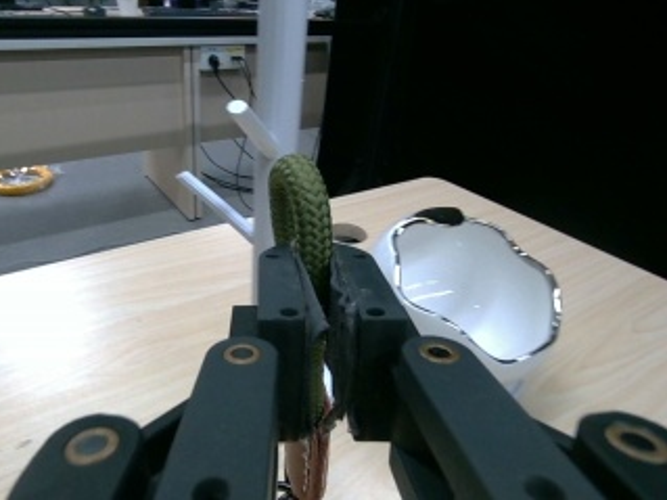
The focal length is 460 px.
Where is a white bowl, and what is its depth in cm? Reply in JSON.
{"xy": [477, 291], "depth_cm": 36.2}
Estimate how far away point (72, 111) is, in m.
1.454
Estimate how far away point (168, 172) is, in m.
1.949
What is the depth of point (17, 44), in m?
1.160
